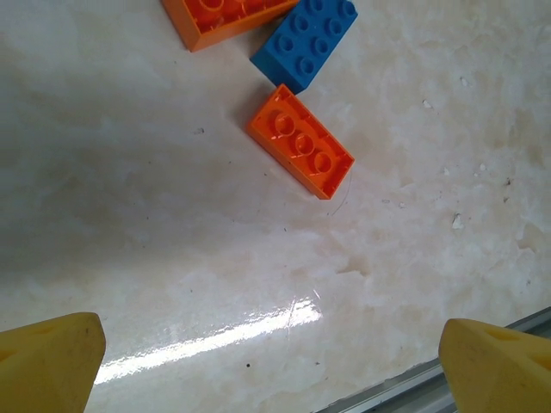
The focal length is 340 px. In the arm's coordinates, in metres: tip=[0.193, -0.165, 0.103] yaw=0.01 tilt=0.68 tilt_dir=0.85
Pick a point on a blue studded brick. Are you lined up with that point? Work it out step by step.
Blue studded brick: at (305, 41)
Where the gripper would land if it went straight down: (187, 280)
Offset right in the picture ≈ 0.056 m
Offset up in the picture ≈ 0.128 m
Picture right, in the arm's axes = (cos(yaw), sin(yaw)) = (cos(0.01), sin(0.01)) = (1.000, 0.010)
Picture up, in the arm's axes = (-sin(yaw), cos(yaw)) = (-0.010, 1.000)
Move = offset right × picture right + offset up × picture up = 0.056 × (1.000, 0.010) + 0.128 × (-0.010, 1.000) = (0.055, 0.129) m
New position = tip + move = (0.193, -0.165) + (0.055, 0.129) = (0.248, -0.036) m
Distance to move = √(0.055² + 0.129²) = 0.140 m
Lined up (within 0.02 m)? 0.140 ≥ 0.02, so no
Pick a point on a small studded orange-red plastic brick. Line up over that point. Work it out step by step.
Small studded orange-red plastic brick: at (301, 152)
Where the gripper would land if it went straight down: (187, 280)
Offset right in the picture ≈ 0.062 m
Offset up in the picture ≈ 0.070 m
Picture right, in the arm's axes = (cos(yaw), sin(yaw)) = (cos(0.01), sin(0.01)) = (1.000, 0.010)
Picture up, in the arm's axes = (-sin(yaw), cos(yaw)) = (-0.010, 1.000)
Move = offset right × picture right + offset up × picture up = 0.062 × (1.000, 0.010) + 0.070 × (-0.010, 1.000) = (0.061, 0.071) m
New position = tip + move = (0.193, -0.165) + (0.061, 0.071) = (0.254, -0.094) m
Distance to move = √(0.061² + 0.071²) = 0.094 m
Lined up to begin with (within 0.02 m)? 0.094 ≥ 0.02, so no
